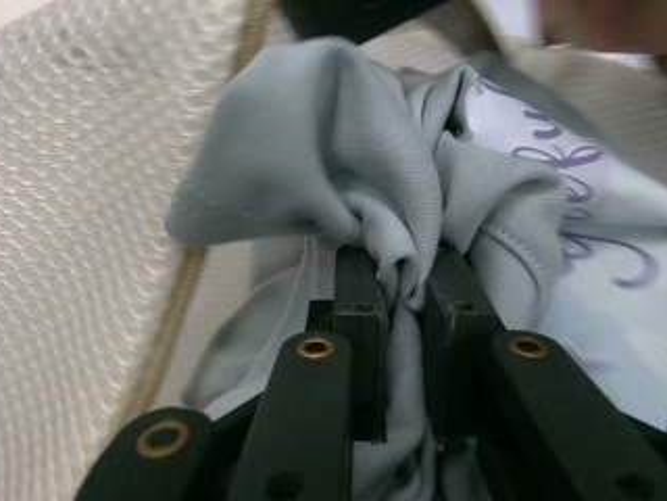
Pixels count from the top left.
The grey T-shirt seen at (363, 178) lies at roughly eleven centimetres from the camera.
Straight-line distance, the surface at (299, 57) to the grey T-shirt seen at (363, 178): three centimetres.
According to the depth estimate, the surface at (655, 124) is eighteen centimetres from the camera.
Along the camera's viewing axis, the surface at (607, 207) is fifteen centimetres out.
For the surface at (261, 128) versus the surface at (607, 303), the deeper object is the surface at (607, 303).
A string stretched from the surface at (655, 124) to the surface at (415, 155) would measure fourteen centimetres.
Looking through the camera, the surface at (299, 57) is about nine centimetres away.
